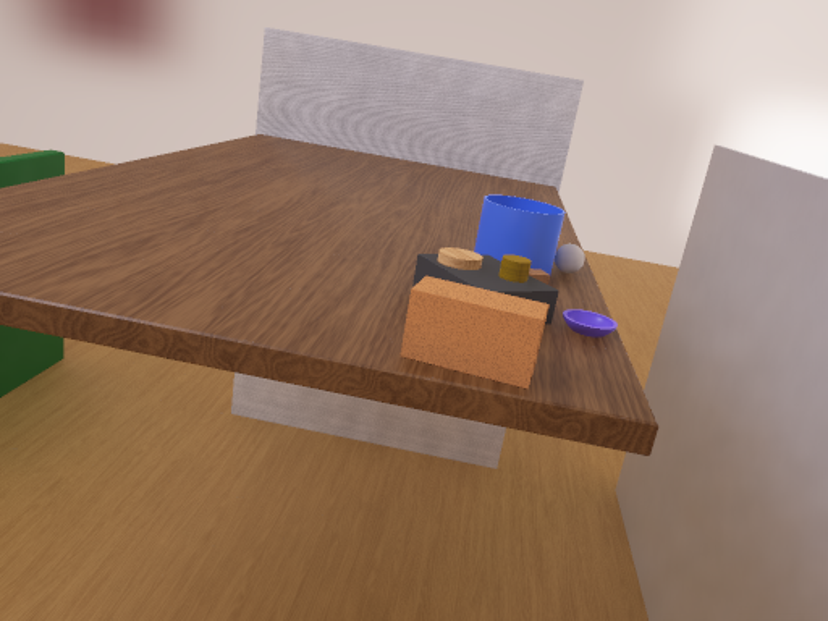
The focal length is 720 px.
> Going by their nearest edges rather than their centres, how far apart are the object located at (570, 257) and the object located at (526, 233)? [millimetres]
7
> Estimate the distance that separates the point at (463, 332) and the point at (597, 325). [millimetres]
240
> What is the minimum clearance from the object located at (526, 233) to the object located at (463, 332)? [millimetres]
298
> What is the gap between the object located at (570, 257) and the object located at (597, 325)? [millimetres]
193
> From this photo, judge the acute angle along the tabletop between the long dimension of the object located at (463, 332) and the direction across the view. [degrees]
16
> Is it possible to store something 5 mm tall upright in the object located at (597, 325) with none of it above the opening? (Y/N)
Y
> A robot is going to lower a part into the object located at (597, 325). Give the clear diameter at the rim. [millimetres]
49
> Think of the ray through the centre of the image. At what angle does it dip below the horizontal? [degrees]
18
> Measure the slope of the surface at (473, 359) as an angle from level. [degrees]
90
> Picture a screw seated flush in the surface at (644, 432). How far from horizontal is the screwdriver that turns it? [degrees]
1
